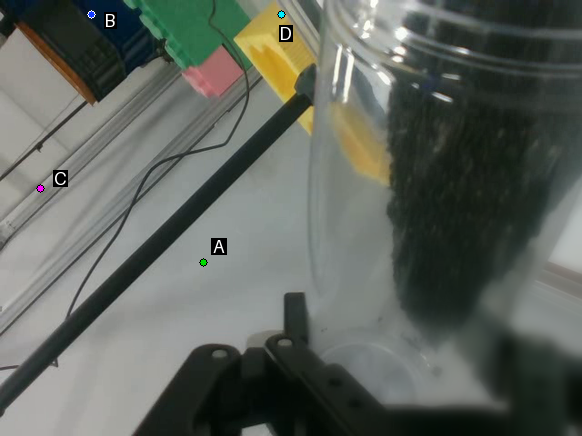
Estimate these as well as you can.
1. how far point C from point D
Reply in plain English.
It comes to 9.3 feet.
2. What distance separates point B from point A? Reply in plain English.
Around 5.4 feet.
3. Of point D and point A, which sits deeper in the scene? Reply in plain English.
Point A is more distant.
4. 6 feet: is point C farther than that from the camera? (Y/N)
Y
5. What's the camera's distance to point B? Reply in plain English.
Around 8.4 feet.
